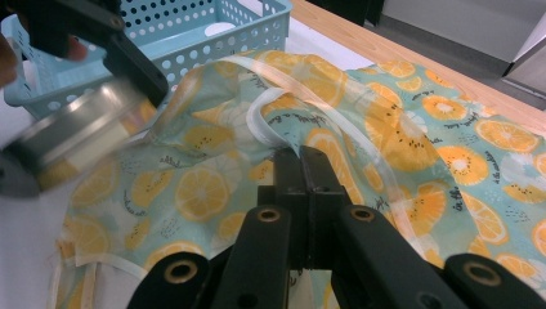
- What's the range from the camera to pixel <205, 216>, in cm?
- 21.2 cm.
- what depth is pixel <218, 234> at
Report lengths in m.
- 0.211 m.
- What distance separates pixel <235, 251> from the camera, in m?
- 0.059 m.
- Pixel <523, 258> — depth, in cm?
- 21.0 cm.
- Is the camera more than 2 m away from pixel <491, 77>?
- No.
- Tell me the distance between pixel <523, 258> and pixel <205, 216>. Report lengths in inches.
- 9.5 in.
